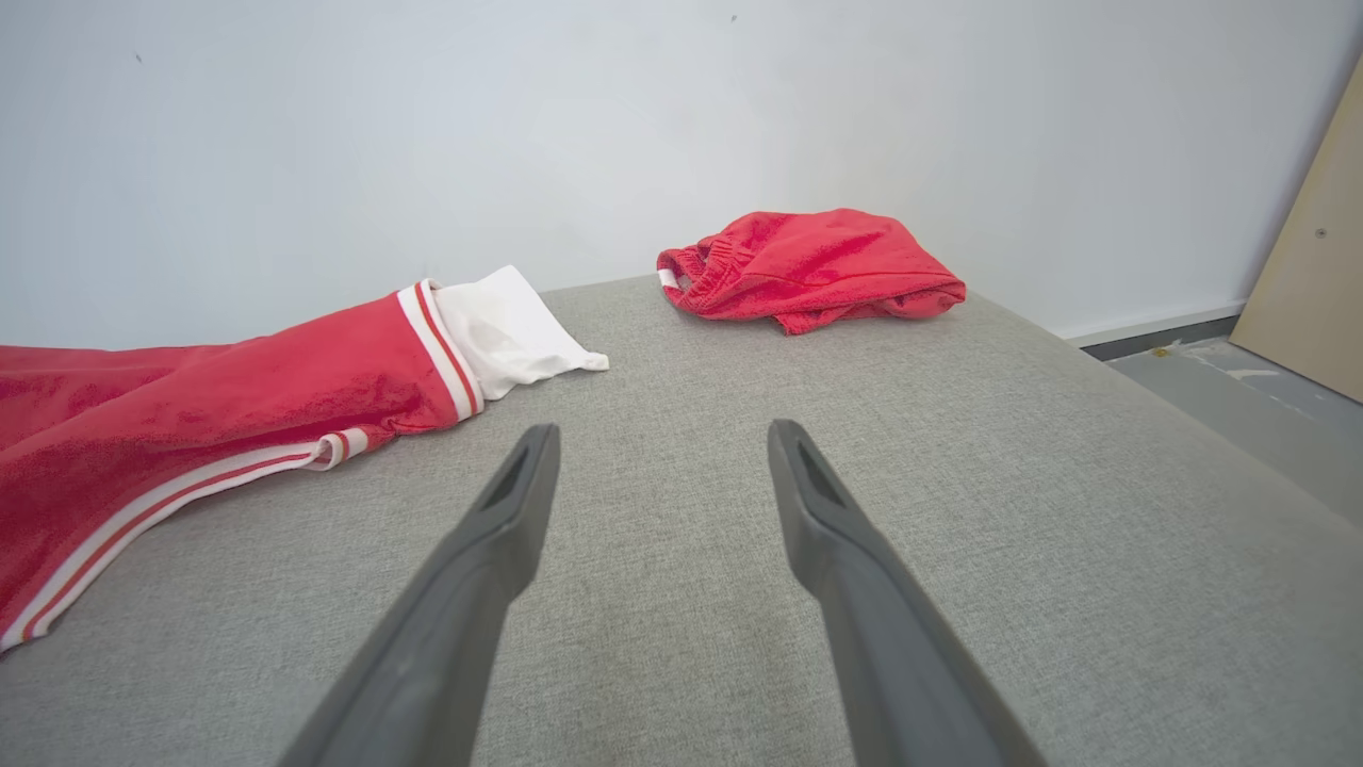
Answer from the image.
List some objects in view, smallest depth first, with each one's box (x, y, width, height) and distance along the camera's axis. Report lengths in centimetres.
1. white cloth: [434, 265, 175, 136], 32.1 cm
2. folded red pants: [657, 209, 309, 125], 34.7 cm

